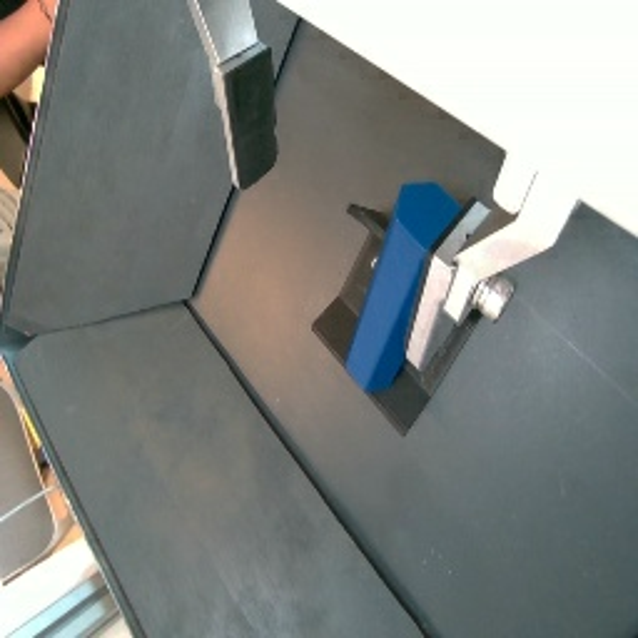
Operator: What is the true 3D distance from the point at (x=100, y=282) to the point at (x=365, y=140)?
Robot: 14.0 inches
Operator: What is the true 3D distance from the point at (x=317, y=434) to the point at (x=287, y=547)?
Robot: 3.7 inches
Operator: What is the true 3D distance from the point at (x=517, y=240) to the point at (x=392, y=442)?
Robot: 12.8 inches
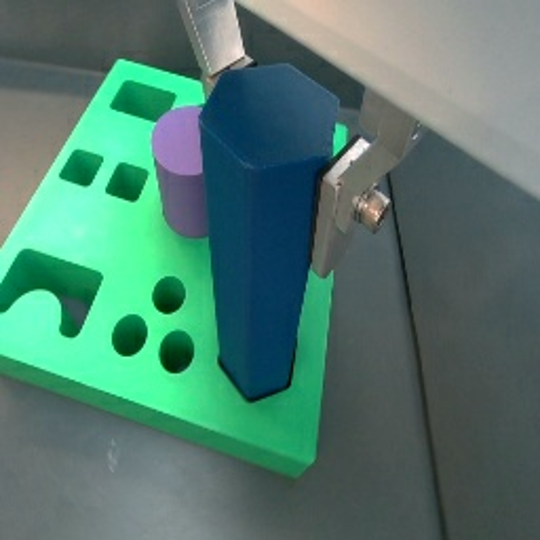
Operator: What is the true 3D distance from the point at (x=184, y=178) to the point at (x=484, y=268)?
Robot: 9.2 inches
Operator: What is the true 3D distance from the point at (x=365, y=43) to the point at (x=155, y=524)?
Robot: 9.1 inches
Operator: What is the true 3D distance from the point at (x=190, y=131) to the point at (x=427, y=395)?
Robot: 9.1 inches
